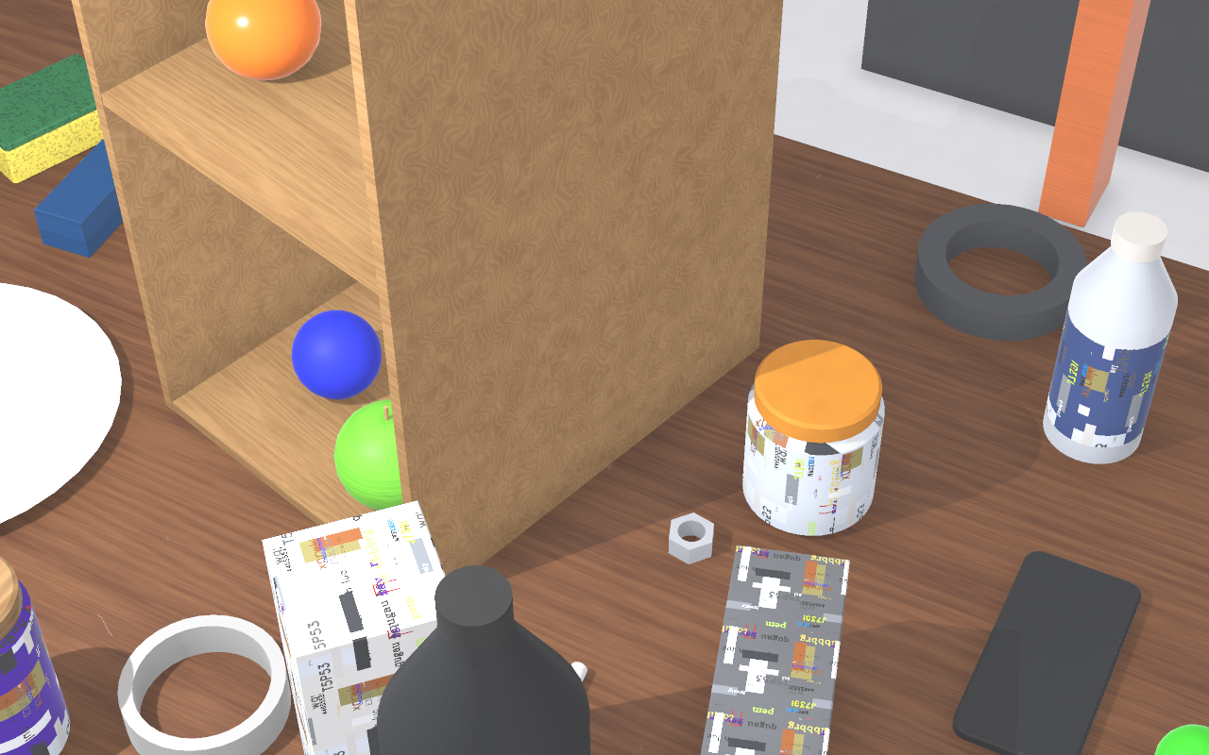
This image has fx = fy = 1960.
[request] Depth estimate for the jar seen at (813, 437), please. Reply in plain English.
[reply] The estimated depth of the jar seen at (813, 437) from the camera is 112.1cm.
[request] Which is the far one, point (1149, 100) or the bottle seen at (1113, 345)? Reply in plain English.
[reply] Seen from the camera, of point (1149, 100) and the bottle seen at (1113, 345) the further one is point (1149, 100).
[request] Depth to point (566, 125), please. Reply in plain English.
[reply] The range from the camera to point (566, 125) is 101.0cm.
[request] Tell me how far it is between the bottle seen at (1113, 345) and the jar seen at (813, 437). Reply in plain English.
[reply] As the crow flies, the bottle seen at (1113, 345) to the jar seen at (813, 437) is 19.0cm.
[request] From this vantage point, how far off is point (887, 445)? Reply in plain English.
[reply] Measured from the camera, point (887, 445) is 123.6cm away.
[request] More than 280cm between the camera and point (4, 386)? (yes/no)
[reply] No.
